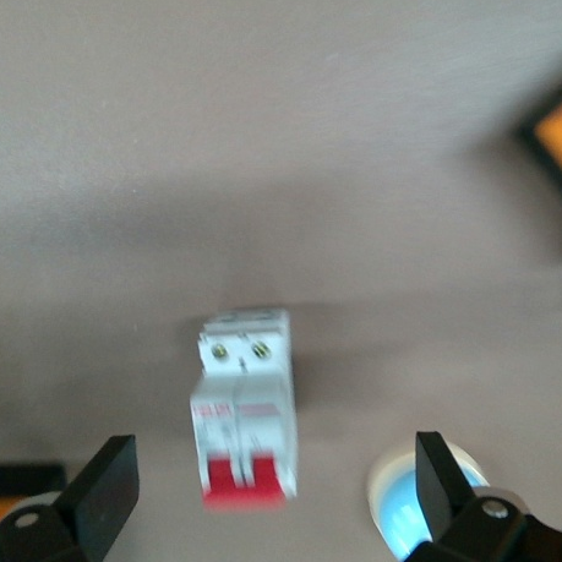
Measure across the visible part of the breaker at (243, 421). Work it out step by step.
True span ≈ 8.7 cm
Opposite edges: (236, 312), (250, 505)
Apparent span = √((250 − 236)² + (505 − 312)²) = 194 px
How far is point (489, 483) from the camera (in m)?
0.262
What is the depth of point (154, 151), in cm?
22.4
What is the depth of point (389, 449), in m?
0.258
